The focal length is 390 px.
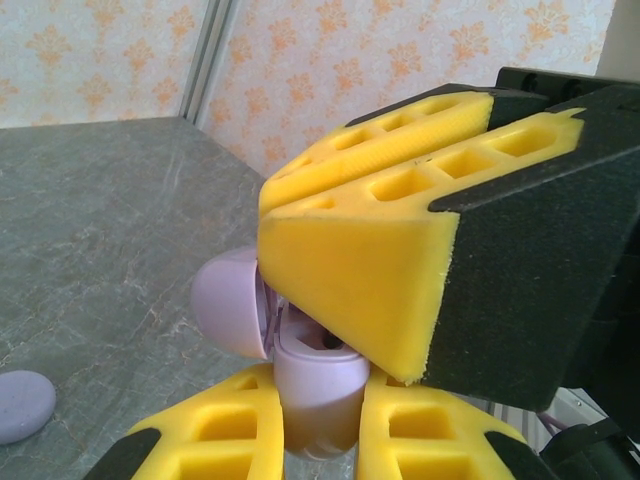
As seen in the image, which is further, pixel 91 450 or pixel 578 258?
pixel 91 450

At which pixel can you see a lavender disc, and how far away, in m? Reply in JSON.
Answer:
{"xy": [19, 405], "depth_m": 0.265}

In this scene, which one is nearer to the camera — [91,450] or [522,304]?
[522,304]

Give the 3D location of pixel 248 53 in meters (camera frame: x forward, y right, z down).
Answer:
(0.717, -0.122, -0.344)

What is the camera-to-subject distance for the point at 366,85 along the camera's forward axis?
63.8 centimetres

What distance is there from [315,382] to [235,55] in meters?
0.77

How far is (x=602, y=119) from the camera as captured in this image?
6.9 cm

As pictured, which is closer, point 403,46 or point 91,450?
point 91,450

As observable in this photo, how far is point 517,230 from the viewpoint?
61 mm

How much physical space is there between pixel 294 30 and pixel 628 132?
2.288ft

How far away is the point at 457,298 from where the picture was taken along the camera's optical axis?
2.60 inches

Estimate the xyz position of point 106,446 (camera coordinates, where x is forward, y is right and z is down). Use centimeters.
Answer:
(28.6, -15.3, 15.1)

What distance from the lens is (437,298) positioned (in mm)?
66

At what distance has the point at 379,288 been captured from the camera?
6.8 centimetres

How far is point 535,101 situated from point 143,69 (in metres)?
0.71

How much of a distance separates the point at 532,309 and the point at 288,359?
0.05 metres

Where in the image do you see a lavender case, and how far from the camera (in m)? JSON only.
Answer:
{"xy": [317, 385], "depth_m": 0.076}

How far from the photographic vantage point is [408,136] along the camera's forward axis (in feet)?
0.30

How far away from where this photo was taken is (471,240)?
6.1cm
